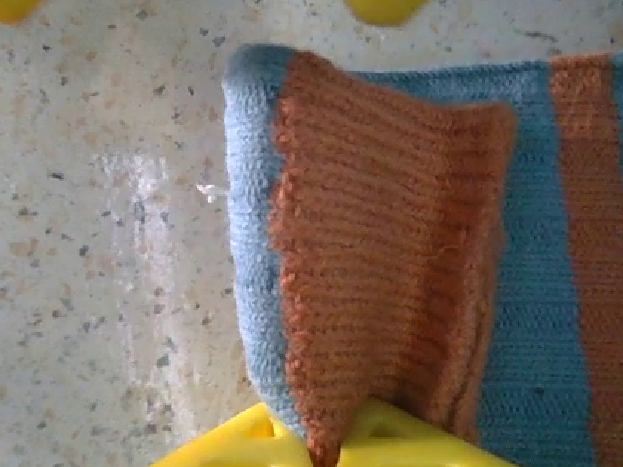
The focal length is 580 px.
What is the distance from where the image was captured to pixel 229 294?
0.111m

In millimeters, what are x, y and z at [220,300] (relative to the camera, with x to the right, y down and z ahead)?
(-17, 13, 111)

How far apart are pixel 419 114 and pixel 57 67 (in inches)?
3.05

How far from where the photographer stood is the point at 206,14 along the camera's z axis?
0.379 feet

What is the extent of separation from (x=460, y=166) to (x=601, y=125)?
25 mm

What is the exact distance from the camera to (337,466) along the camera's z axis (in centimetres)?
7.1

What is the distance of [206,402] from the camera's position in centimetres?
11.0

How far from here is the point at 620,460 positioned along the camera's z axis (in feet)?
0.299

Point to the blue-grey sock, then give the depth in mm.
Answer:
(556,276), 95 mm

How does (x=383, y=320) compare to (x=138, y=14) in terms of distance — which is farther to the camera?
(x=138, y=14)

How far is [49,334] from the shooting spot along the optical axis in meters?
0.117

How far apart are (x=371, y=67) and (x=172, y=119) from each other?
0.132ft

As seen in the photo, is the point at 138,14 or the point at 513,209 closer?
the point at 513,209

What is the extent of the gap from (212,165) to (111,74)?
0.029m

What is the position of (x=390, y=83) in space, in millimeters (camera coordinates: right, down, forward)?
(15, -27, 105)

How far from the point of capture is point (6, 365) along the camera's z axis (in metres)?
0.118

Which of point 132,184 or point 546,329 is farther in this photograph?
point 132,184

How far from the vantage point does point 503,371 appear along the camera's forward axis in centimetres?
9.5
